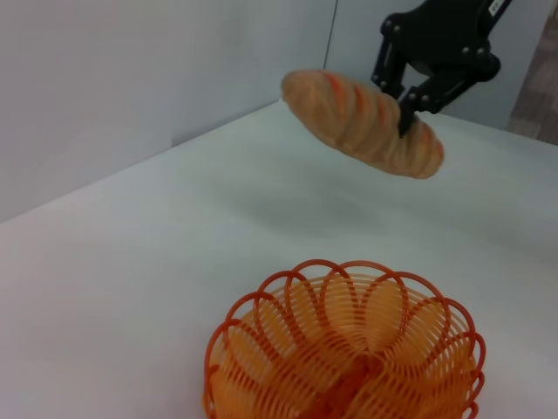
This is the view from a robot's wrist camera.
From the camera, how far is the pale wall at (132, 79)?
about 470 millimetres
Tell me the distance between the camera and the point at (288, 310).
about 312 millimetres
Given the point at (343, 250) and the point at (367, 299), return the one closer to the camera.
the point at (367, 299)
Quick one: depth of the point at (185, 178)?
about 510 millimetres
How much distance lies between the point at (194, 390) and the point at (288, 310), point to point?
about 69 millimetres
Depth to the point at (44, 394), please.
about 284 millimetres
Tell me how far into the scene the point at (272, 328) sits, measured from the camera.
about 304 millimetres
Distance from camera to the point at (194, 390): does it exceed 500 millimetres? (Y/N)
N
